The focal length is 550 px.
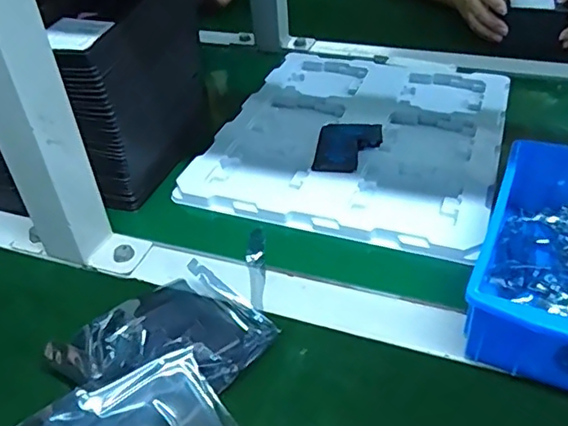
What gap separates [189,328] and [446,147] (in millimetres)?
321

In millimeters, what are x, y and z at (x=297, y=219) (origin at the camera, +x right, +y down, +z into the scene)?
(12, 6, 478)

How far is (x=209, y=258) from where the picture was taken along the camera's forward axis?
0.455 m

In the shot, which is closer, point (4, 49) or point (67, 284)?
point (4, 49)

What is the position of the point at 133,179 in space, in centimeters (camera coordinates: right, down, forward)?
(-13.5, -3.1, 49.5)

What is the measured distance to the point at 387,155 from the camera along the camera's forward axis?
549 mm

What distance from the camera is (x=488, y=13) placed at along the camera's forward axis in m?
0.740

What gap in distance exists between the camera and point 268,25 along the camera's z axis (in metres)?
0.773

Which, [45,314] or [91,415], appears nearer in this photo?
[91,415]

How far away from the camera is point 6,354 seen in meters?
0.382

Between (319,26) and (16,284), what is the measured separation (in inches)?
33.94

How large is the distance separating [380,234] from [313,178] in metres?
0.096

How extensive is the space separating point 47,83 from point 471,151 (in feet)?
1.247

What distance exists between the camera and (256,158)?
561 millimetres

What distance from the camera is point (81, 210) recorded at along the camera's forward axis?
1.423 feet

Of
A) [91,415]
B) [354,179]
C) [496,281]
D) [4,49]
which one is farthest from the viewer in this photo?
[354,179]

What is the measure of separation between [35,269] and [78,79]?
0.522ft

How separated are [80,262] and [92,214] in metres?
0.041

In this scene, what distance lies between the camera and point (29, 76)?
0.357 metres

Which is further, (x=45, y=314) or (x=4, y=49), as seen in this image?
(x=45, y=314)

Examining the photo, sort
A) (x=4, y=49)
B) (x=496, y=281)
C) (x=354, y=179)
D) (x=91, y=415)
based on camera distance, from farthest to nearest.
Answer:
(x=354, y=179), (x=496, y=281), (x=4, y=49), (x=91, y=415)

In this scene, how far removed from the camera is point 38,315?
1.339 feet

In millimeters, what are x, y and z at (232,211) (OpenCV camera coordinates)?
(-46, -1, 499)
